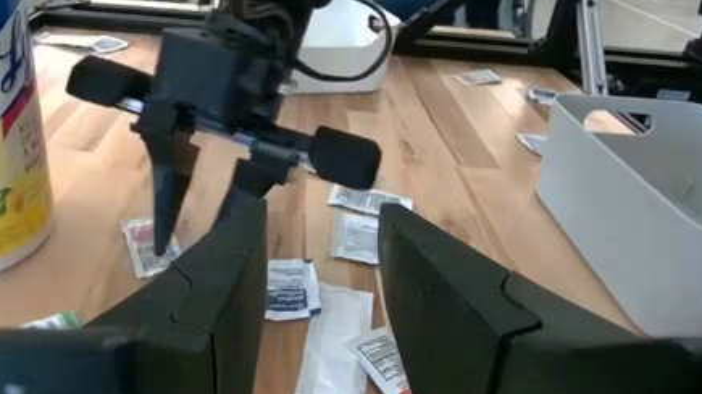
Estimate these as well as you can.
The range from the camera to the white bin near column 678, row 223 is 27.0 cm.
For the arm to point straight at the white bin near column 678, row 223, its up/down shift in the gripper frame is 7.8 cm down.
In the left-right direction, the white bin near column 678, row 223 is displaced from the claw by 19.4 cm right.
